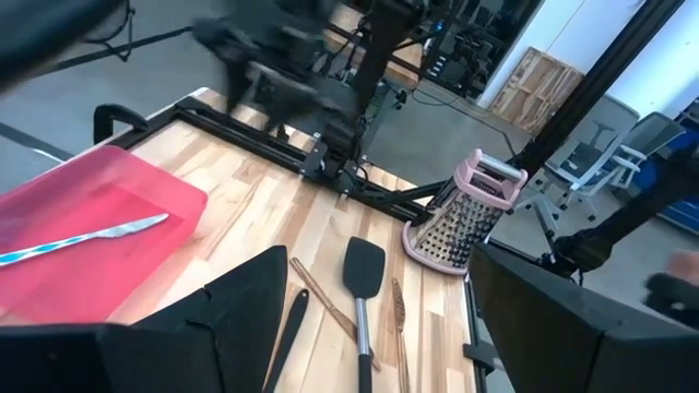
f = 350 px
Relative to the camera, the red tray at (115, 269) sits at a depth of 48 cm.
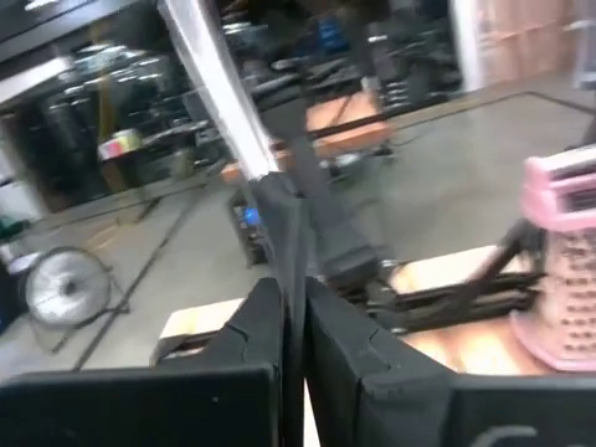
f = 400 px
Relative to the camera, point (51, 361) sits at a depth of 242 cm.
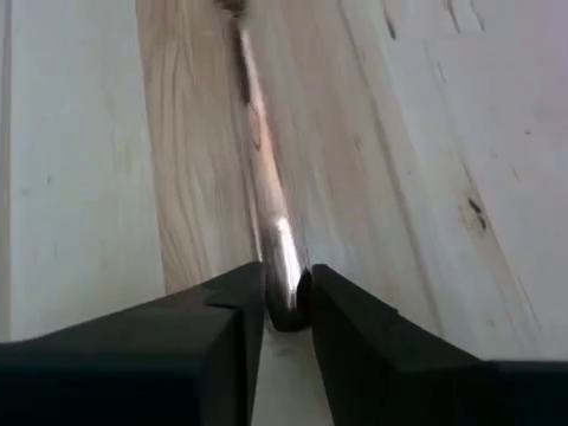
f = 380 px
Relative to the camera, point (14, 121) sits at a depth of 10 cm.
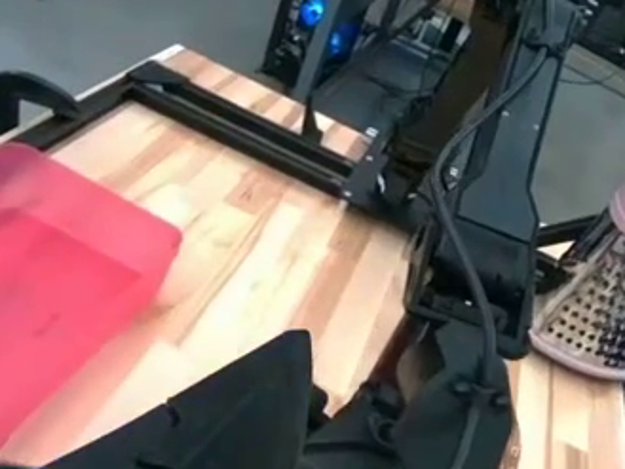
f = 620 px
Relative to the camera, point (310, 179) sits at a depth of 84 cm.
